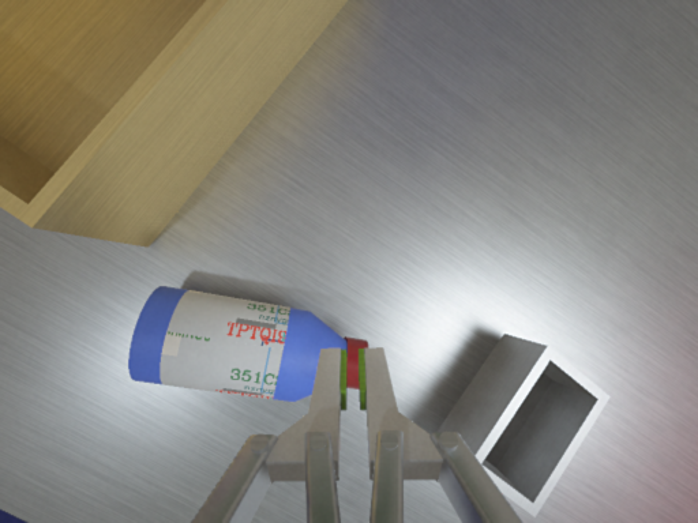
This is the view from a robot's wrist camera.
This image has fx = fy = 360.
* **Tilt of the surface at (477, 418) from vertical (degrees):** 0
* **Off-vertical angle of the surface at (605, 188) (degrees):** 90
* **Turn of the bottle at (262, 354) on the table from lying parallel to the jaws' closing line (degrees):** 12
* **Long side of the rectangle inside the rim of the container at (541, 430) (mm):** 76
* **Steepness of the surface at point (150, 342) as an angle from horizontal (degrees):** 2
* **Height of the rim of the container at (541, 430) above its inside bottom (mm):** 40
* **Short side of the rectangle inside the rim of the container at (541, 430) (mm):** 43
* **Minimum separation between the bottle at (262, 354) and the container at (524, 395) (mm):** 76
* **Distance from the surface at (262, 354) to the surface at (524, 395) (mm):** 158
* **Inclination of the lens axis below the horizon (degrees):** 80
